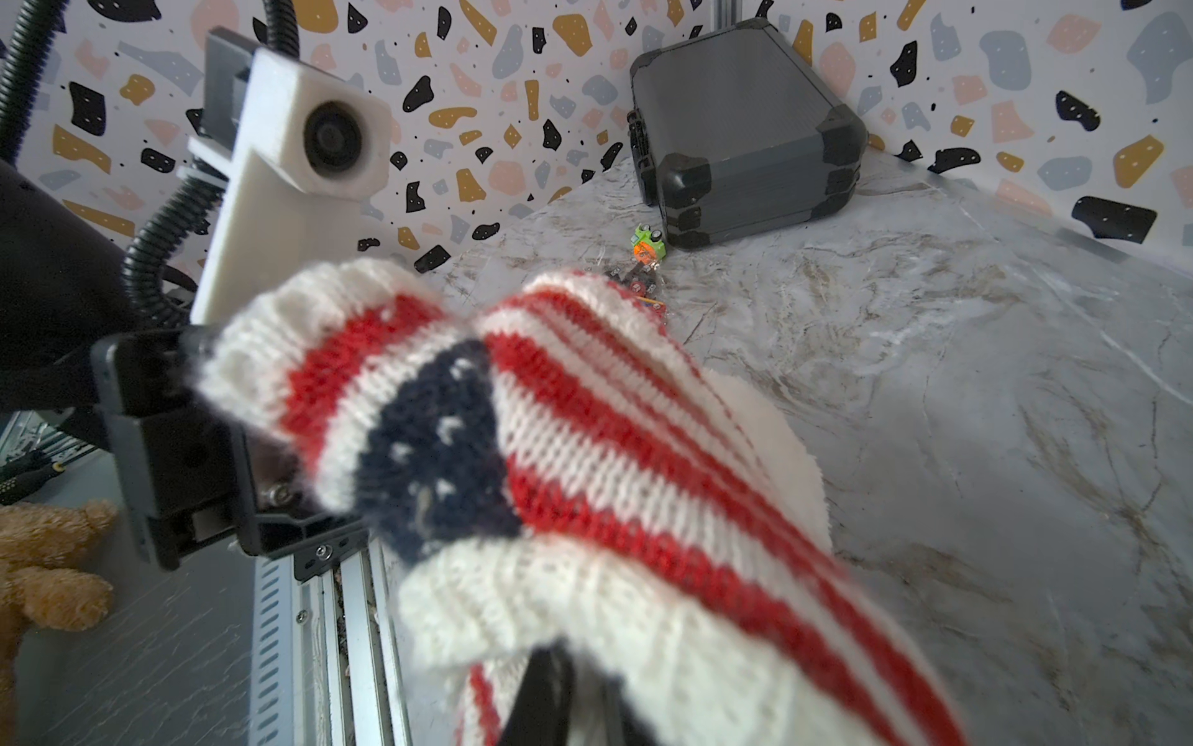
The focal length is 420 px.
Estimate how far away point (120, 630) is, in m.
0.42
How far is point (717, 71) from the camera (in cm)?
55.7
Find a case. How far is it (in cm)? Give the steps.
Location: (747, 143)
Edge pixels: (633, 156), (842, 103)
Span in pixels = √((842 − 633)² + (156 − 103)²) = 216 px
Real span ≈ 25.0 cm
Distance from the camera = focal length × real span ÷ span in pixels = 420 × 25.0 ÷ 216 = 48.6 cm
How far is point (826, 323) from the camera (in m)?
0.42
